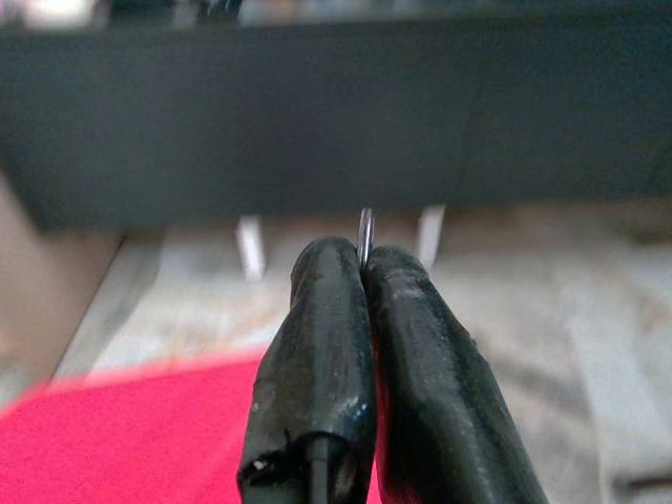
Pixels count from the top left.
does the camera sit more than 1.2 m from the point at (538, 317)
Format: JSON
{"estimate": false}
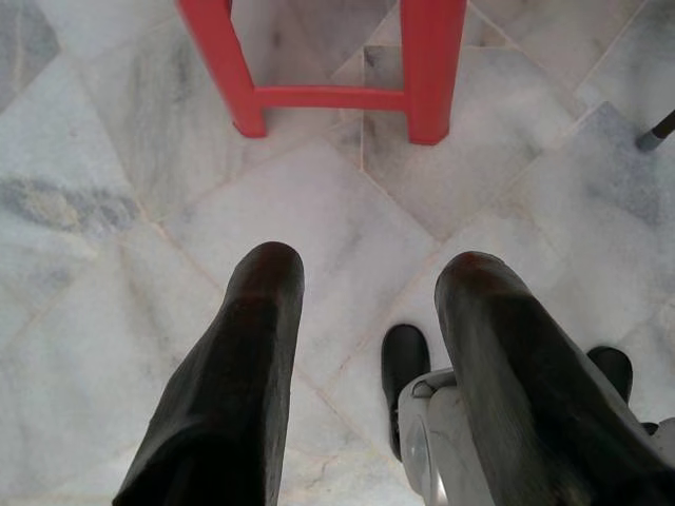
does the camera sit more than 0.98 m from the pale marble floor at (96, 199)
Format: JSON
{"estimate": false}
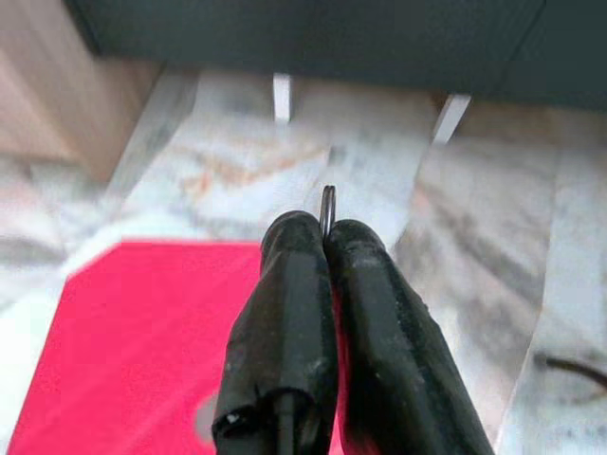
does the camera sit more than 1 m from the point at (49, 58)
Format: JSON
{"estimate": false}
